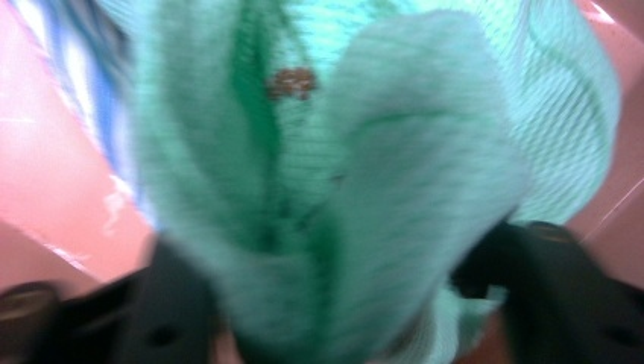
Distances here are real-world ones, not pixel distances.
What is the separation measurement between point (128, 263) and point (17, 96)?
6.9 centimetres

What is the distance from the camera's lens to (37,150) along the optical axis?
0.12 m

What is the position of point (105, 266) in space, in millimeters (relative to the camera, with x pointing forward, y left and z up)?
(128, 85, -33)

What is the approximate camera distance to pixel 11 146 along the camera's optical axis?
118 mm

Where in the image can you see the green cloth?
[365, 188]

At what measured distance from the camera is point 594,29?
0.08 metres

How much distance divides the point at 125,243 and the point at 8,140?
5.4 centimetres

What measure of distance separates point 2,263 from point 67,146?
60 mm

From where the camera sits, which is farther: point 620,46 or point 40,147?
point 40,147

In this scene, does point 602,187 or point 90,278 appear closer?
point 602,187

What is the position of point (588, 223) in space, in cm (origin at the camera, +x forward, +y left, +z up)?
(10.8, -8.8, -1.4)

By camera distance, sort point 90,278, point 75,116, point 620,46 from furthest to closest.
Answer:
point 90,278 → point 75,116 → point 620,46

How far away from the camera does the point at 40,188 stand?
12.2 centimetres

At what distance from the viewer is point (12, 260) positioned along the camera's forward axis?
0.13 meters

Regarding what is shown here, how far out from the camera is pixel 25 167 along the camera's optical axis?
120 mm

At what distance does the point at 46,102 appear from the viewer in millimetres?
113

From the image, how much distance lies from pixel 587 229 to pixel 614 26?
0.06 metres

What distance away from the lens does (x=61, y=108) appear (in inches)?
4.38
